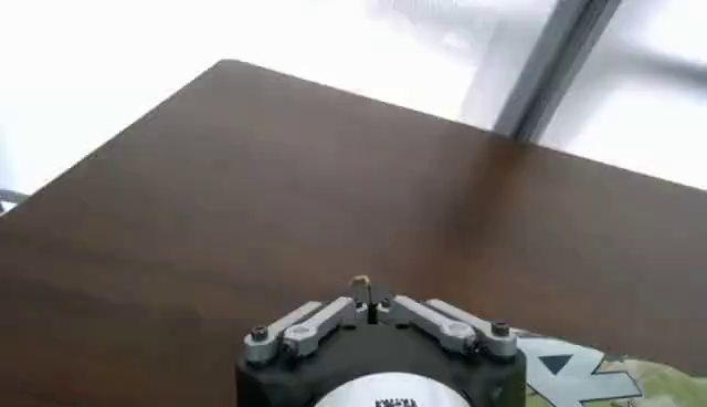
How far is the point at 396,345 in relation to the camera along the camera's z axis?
4.96 inches

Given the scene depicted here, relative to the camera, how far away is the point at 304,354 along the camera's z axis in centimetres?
12.0

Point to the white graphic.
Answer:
(563, 369)

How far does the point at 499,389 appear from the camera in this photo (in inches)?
4.31

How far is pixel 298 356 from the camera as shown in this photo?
0.120 m
